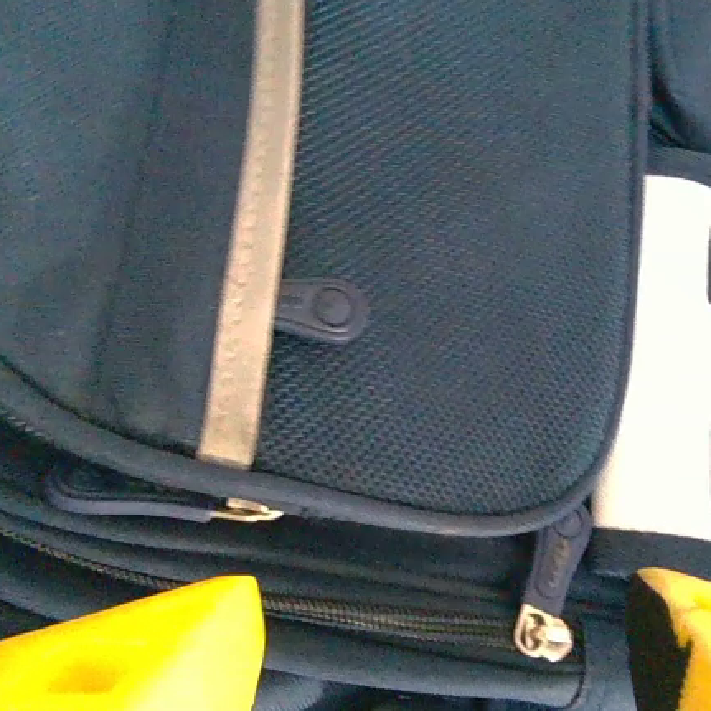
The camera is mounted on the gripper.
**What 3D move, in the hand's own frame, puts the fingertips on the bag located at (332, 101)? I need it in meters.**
left: 0.024, up: 0.062 and forward: 0.084

